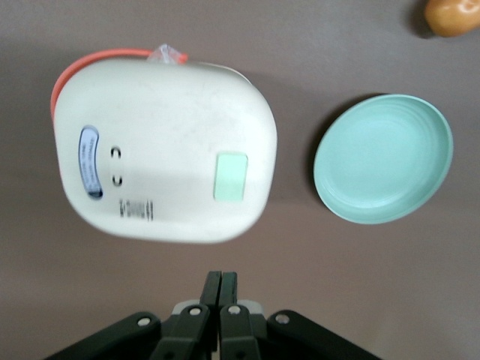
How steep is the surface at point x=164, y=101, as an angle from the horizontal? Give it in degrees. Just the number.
13
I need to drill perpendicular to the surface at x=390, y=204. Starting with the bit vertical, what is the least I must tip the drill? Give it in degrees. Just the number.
26
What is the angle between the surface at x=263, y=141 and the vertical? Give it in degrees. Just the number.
63
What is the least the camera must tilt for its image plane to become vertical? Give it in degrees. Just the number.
66
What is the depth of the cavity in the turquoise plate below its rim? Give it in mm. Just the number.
19
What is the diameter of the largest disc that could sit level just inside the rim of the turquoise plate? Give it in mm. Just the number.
190
